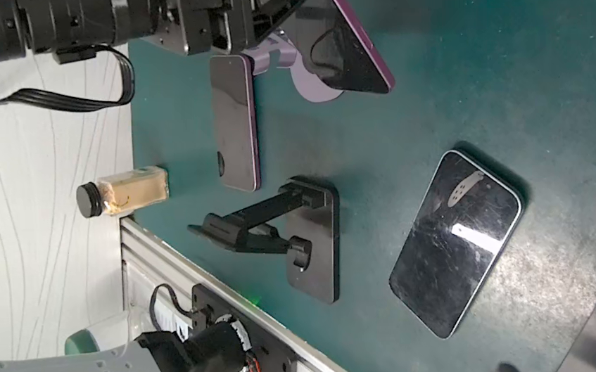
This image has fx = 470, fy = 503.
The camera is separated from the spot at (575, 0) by 28.5 centimeters.
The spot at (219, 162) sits 59.3 centimeters from the camera.
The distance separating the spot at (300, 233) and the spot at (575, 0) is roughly 32.5 centimeters.
